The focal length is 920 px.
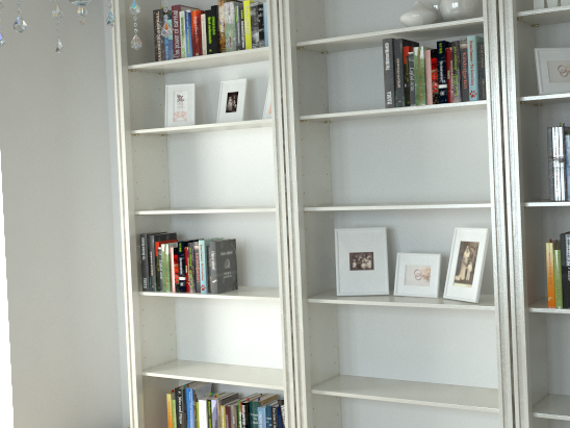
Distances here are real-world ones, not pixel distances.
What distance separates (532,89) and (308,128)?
0.99m

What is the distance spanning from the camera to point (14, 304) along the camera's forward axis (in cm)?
446

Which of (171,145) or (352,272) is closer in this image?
(352,272)

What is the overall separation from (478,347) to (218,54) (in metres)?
1.77

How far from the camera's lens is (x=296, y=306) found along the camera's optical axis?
4.14 metres

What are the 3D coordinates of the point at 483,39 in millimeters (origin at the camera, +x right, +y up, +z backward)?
(799, 708, -3790)

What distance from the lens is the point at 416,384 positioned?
13.8 feet

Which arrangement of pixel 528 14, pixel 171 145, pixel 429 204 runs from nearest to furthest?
pixel 528 14 → pixel 429 204 → pixel 171 145

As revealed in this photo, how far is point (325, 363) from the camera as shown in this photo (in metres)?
4.34

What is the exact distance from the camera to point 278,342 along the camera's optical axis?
4632mm

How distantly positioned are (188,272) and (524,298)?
1.66m

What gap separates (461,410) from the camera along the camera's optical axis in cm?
418

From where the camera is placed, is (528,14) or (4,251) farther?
(4,251)

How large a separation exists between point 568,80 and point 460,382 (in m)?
1.40

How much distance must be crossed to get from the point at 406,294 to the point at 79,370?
1856 mm

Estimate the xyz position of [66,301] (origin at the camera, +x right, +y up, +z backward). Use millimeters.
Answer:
(-1148, -459, -4781)

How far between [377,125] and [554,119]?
0.80 meters

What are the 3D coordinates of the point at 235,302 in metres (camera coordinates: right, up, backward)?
(-0.26, -0.45, -4.74)

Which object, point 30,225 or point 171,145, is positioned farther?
point 171,145

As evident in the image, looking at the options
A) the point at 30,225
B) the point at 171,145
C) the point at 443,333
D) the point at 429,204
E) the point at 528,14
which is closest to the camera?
the point at 528,14

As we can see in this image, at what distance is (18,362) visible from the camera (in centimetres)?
448

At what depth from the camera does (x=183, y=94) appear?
4655 mm

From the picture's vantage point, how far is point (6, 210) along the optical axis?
4433 mm
